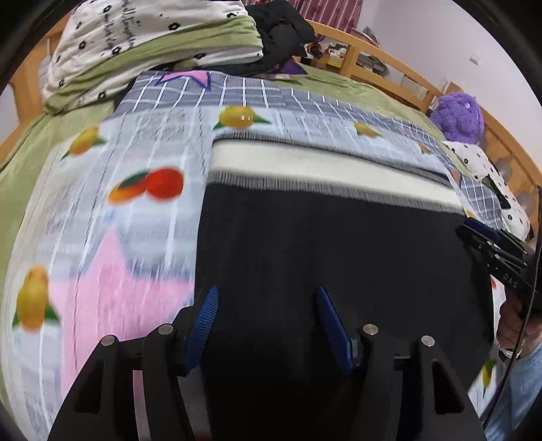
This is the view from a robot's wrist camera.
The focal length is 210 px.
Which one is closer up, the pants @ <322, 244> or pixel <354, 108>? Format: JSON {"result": "pants @ <322, 244>"}
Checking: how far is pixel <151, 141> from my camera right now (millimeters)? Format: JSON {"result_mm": 216}
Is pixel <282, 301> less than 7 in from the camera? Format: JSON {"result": true}
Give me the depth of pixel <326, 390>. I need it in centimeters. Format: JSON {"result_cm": 8.9}
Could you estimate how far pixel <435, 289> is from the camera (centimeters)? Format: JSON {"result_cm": 12.3}
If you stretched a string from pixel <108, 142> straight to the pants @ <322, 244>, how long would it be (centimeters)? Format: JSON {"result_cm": 29.8}
